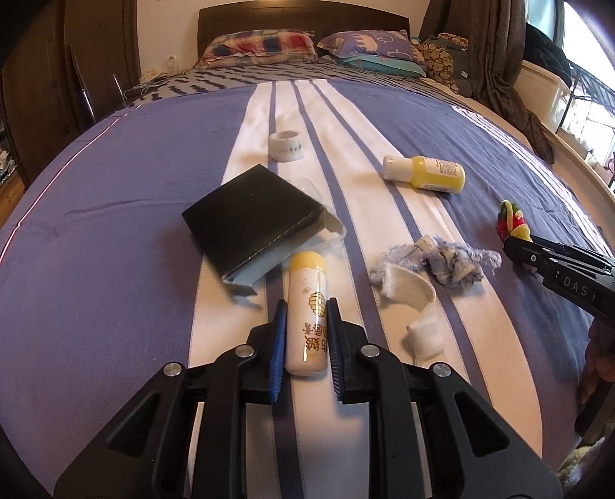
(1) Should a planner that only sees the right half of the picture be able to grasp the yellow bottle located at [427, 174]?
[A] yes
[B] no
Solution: A
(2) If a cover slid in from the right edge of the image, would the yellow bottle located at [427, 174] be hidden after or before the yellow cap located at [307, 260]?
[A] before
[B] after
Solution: A
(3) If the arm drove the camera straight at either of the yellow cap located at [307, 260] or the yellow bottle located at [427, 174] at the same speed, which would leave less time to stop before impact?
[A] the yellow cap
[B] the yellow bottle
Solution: A
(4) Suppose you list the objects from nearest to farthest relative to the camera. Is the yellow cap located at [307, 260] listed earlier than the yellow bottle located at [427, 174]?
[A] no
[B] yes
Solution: B
